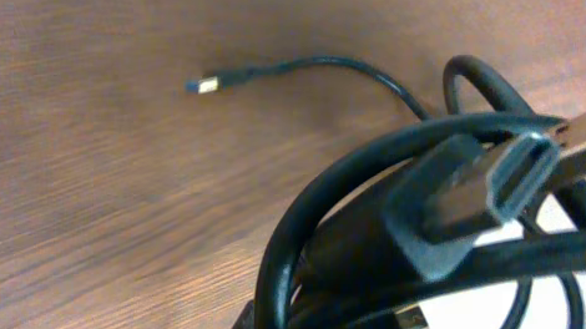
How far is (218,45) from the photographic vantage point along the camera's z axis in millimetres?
227

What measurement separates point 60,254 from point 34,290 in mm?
19

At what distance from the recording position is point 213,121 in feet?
0.723

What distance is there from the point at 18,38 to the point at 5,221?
0.087 meters

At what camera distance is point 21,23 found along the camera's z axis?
7.73 inches

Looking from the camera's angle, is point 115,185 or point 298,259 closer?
point 298,259

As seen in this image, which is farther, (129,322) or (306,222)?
(129,322)

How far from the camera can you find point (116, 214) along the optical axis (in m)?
0.198

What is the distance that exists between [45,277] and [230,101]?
125 mm

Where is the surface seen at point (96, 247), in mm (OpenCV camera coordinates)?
(-94, 40, 193)

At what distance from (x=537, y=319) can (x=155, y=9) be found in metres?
0.316

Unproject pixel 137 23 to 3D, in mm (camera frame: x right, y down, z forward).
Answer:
(-81, -74, 214)

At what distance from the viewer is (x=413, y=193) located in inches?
2.76

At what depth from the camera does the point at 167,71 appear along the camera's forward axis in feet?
0.709

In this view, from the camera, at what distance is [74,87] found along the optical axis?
0.200m

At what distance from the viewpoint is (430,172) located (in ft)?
0.240

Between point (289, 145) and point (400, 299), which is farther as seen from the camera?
point (289, 145)

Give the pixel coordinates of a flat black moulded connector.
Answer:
[461, 198]
